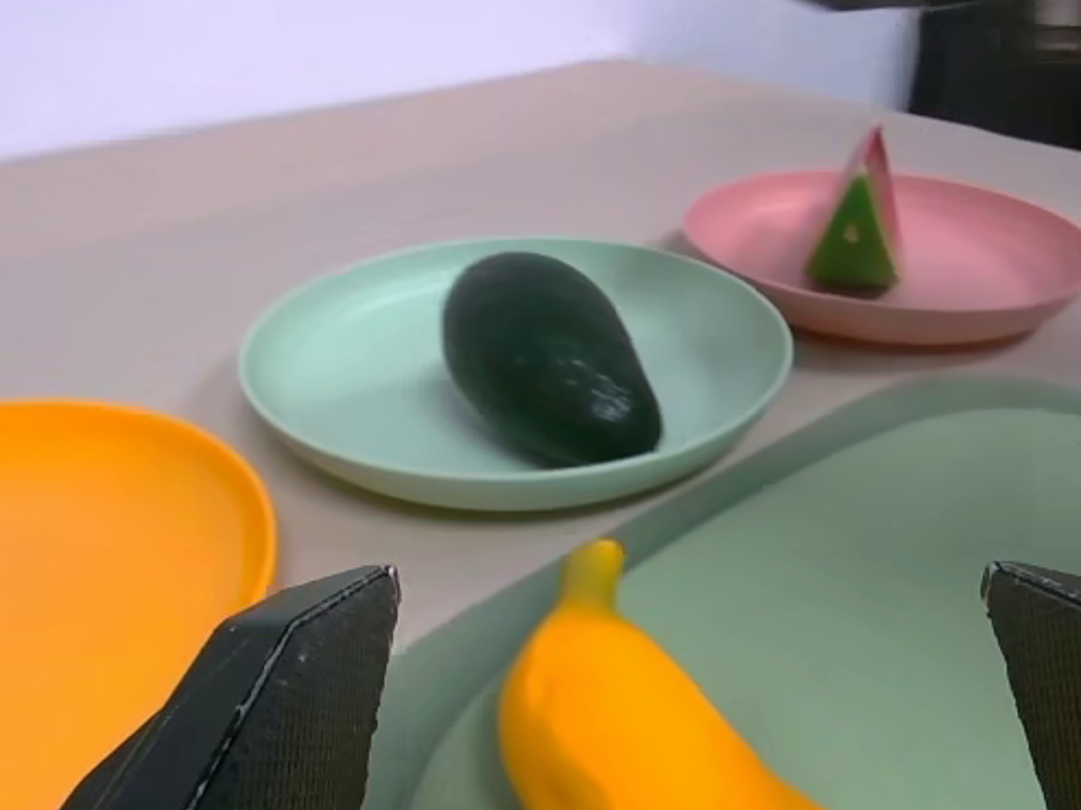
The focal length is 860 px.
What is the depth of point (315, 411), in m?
0.29
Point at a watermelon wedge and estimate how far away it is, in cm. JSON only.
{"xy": [857, 247], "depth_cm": 35.7}
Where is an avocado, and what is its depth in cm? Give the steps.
Position in the image: (544, 367)
Opposite edges: (465, 399), (625, 329)
Size in the image = √((625 - 465)² + (399 - 329)²) = 175 px
Real size ≈ 5.6 cm
Distance from the camera = focal length · real size / size in the image = 860 · 5.6 / 175 = 27.5 cm
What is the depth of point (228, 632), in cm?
7.5
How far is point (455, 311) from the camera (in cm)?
28.3
